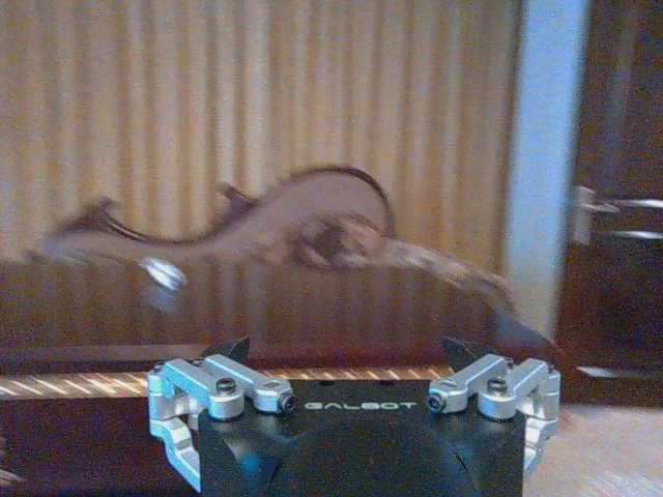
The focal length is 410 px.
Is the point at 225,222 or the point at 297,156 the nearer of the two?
the point at 225,222

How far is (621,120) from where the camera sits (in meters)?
1.683

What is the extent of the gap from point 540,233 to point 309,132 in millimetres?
1414

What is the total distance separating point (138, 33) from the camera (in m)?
2.248

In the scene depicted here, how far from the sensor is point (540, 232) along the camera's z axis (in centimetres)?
199.7

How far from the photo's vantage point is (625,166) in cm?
170.3

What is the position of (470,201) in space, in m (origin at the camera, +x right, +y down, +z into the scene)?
(0.946, -0.327, 2.668)

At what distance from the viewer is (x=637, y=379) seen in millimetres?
1832

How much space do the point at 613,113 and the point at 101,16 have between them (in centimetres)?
260.9

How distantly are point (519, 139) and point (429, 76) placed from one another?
71.2 cm

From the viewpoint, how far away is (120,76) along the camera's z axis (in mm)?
2265

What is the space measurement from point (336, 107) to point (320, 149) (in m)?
0.272

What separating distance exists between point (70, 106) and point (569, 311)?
2.803 meters

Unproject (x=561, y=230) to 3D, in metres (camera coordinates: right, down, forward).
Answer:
(1.070, -0.093, 1.836)

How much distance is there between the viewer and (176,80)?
230.3 centimetres

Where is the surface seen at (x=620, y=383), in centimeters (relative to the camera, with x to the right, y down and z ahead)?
(134.1, 61.0, 183.8)

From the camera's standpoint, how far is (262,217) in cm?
193.9

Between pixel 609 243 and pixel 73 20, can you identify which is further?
pixel 73 20

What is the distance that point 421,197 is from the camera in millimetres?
2617

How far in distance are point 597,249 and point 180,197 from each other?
2.174 meters

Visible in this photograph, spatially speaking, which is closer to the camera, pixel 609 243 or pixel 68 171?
pixel 609 243
